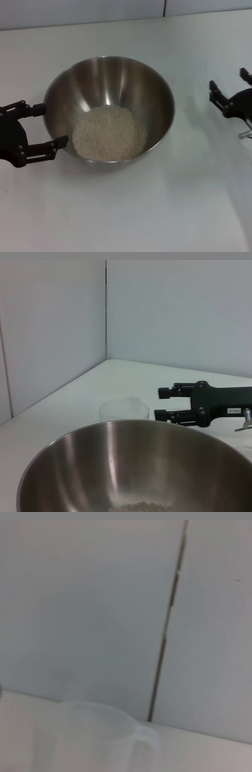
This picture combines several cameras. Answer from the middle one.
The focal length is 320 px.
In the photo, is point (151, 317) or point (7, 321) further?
point (151, 317)

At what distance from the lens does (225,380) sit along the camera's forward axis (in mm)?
747

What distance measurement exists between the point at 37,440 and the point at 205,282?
19.93 inches

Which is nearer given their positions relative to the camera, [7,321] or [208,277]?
[7,321]

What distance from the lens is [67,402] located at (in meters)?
0.63

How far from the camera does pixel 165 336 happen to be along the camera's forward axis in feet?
2.67

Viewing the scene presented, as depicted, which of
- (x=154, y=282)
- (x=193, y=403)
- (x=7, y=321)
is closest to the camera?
(x=193, y=403)

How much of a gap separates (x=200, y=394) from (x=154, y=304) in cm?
39.4

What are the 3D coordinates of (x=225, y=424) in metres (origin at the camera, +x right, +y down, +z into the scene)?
(0.169, 0.066, 0.561)

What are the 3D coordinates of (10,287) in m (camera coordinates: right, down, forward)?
(-0.184, -0.158, 0.505)

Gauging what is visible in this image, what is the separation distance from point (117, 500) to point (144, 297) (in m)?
0.55

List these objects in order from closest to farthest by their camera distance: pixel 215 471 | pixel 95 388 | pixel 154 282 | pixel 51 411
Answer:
pixel 215 471, pixel 51 411, pixel 95 388, pixel 154 282

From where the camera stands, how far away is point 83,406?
2.013 ft

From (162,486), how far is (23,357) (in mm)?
336

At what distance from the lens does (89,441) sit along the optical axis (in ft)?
1.21

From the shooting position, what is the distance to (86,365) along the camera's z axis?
0.79 meters

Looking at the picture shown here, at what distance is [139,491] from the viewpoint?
0.38 meters

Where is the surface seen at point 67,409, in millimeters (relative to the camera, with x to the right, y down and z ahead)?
(-110, 45, 600)

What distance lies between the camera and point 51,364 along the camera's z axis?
2.123 feet

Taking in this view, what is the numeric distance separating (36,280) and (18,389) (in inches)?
7.74

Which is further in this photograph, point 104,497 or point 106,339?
point 106,339

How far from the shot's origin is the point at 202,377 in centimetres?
77.0

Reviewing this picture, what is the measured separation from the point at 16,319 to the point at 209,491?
395 millimetres
